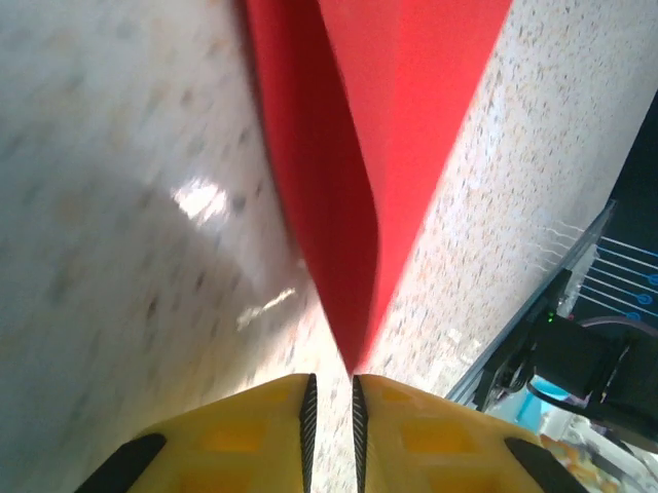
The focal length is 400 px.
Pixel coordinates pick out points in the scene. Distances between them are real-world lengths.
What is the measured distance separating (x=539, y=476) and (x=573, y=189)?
1.017 feet

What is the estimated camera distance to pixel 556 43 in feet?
0.526

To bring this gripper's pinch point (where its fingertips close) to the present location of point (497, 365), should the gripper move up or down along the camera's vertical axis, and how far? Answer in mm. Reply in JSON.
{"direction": "down", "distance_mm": 65}

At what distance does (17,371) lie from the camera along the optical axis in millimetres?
57

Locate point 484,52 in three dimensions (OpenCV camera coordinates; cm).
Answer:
(4.4, -5.5, 11.2)

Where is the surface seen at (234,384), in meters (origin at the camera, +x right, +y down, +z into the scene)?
(-0.022, 0.033, 0.095)

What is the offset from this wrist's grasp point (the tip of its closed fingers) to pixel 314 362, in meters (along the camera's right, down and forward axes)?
(-0.006, 0.000, 0.025)

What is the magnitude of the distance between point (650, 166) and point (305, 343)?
0.632 metres

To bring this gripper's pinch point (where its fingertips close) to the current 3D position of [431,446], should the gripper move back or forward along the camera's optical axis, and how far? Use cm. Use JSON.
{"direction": "back", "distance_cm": 2.4}

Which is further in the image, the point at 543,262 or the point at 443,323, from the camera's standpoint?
the point at 543,262

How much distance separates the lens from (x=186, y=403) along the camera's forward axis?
0.085 meters

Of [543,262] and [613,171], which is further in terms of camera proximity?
[613,171]

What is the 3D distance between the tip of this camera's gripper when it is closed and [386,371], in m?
0.077

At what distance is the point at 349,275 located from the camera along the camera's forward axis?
3.31 inches

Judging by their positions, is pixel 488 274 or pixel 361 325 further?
pixel 488 274

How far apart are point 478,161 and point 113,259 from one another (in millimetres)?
129

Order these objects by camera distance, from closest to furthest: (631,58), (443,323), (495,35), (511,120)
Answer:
1. (495,35)
2. (511,120)
3. (443,323)
4. (631,58)

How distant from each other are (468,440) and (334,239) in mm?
42

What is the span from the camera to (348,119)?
0.231 ft

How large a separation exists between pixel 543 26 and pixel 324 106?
12.2 cm

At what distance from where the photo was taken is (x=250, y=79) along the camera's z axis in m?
0.065

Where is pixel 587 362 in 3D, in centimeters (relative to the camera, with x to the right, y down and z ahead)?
(22.7, 10.2, 34.8)

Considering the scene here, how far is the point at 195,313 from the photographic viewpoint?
77 mm

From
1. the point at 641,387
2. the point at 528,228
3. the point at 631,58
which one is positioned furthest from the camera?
the point at 641,387

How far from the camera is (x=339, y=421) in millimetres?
150

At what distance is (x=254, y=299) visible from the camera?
0.288 ft

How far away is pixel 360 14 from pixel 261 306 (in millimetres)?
61
